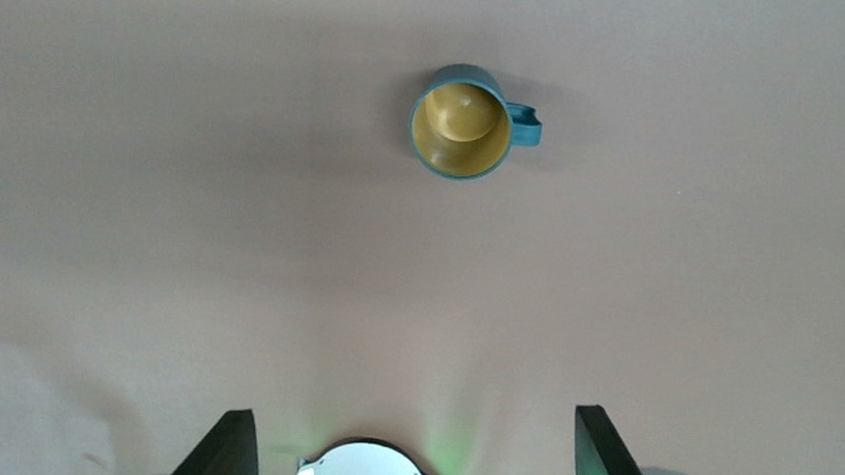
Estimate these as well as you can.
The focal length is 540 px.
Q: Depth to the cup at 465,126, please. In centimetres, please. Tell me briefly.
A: It's 51.0 centimeters away.
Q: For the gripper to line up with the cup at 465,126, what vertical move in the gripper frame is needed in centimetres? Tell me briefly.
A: It's 10.6 centimeters up.
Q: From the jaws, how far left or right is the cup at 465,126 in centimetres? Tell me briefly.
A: About 2.7 centimeters to the right.
